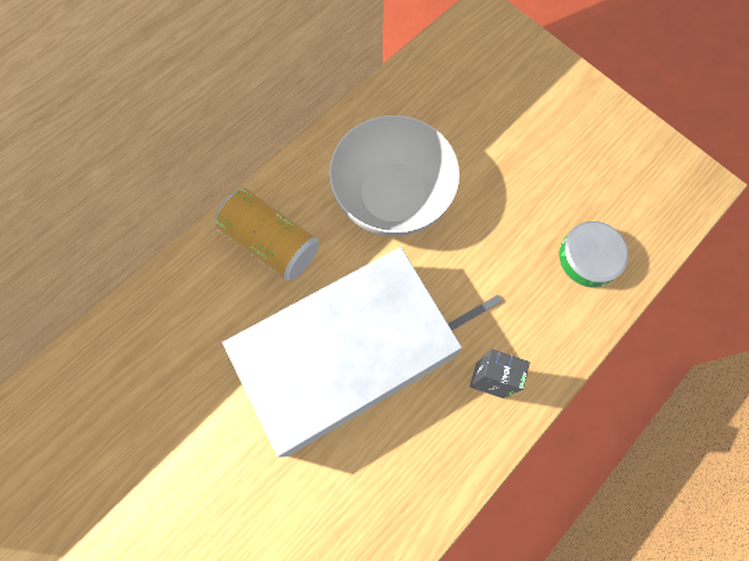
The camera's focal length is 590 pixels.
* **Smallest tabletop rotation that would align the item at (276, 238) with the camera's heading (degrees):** 51
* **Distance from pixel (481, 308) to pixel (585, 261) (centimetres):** 14.9
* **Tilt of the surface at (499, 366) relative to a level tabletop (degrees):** 0
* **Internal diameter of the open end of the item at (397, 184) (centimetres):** 16.3
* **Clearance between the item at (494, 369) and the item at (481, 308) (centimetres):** 5.1
